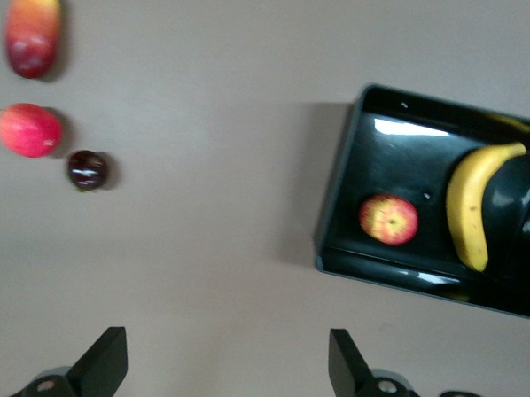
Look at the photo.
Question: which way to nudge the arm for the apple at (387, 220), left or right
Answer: Right

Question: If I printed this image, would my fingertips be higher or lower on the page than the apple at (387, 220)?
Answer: Lower

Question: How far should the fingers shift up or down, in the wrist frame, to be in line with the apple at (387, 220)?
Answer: 1.2 inches up

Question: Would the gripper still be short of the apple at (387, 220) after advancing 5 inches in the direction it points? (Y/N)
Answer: Y

